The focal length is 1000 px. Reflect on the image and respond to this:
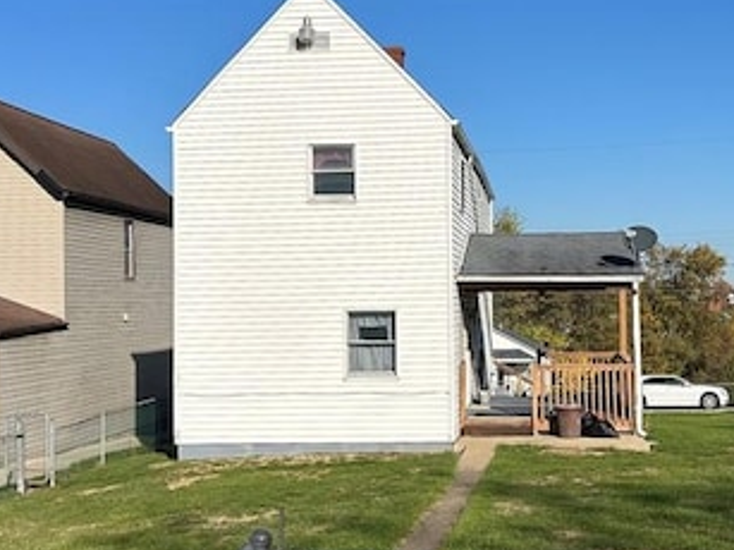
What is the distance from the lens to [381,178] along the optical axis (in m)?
18.1

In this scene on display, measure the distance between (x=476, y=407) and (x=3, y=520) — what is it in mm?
10430

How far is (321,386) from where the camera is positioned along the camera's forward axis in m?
18.2

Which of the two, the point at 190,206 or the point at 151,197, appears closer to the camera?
the point at 190,206

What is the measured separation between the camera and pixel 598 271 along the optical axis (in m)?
18.1

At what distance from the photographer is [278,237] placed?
60.4 ft

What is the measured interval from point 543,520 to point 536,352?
20.4 meters

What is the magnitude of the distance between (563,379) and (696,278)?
38188 mm

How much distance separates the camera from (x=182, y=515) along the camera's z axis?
1215 cm

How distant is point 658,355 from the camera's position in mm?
45329

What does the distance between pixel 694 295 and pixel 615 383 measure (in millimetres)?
36768

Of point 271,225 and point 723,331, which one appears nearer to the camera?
point 271,225

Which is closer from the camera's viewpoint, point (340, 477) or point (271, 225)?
point (340, 477)

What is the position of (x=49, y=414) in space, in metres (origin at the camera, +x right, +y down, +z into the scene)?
(-7.09, 3.15, 23.09)

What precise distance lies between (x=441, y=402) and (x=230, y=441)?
3908 mm

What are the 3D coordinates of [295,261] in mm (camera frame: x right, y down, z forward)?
(-1277, -237, 18288)

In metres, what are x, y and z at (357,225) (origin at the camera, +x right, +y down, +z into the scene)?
(-0.15, -0.89, 18.19)

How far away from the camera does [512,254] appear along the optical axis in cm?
1962

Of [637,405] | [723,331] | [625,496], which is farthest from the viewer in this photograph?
[723,331]

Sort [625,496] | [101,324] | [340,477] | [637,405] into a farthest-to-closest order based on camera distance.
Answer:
[101,324]
[637,405]
[340,477]
[625,496]

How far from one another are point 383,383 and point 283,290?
2.49 metres

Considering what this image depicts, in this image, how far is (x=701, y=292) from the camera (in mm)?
53274

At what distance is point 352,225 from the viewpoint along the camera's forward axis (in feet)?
59.7
